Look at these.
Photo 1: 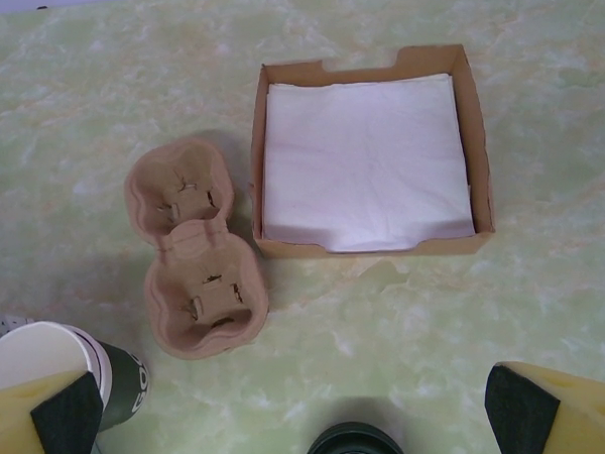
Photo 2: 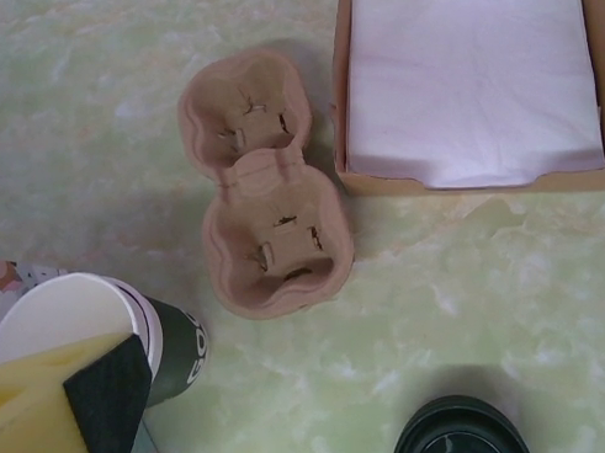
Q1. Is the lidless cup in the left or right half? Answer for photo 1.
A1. left

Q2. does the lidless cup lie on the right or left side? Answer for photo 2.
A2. left

